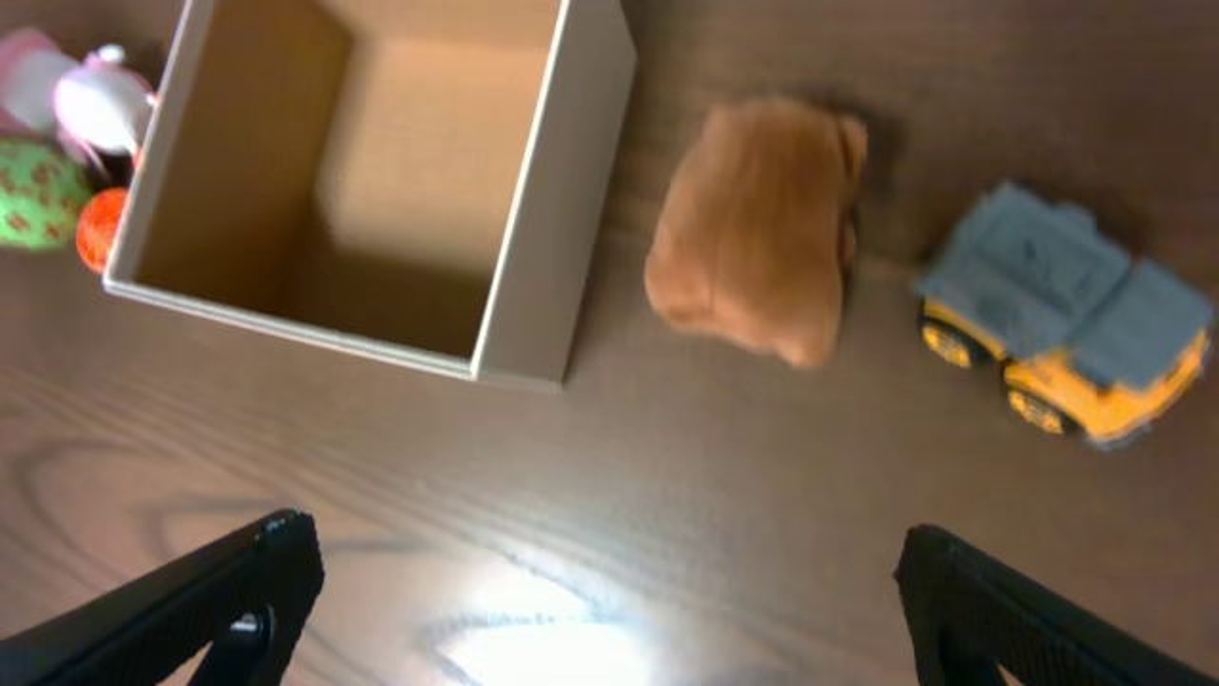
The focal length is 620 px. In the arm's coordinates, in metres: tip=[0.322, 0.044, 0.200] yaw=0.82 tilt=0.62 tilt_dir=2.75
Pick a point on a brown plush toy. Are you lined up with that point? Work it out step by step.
Brown plush toy: at (751, 256)
Spot straight below the gripper: (711, 474)
Gap right in the image ≈ 0.023 m
Gap up in the image ≈ 0.086 m
Image right, in the arm's axes = (cos(yaw), sin(yaw)) = (cos(0.82), sin(0.82)) = (0.682, 0.731)
Image up, in the arm's axes = (-sin(yaw), cos(yaw)) = (-0.731, 0.682)
Move = gap right × image right + gap up × image up = 0.023 × (0.682, 0.731) + 0.086 × (-0.731, 0.682) = (-0.047, 0.075) m
New position = tip + move = (0.322, 0.044) + (-0.047, 0.075) = (0.275, 0.119) m
Length of the move = √((-0.047)² + 0.075²) = 0.089 m
Lined up (within 0.02 m)? 0.089 ≥ 0.02, so no
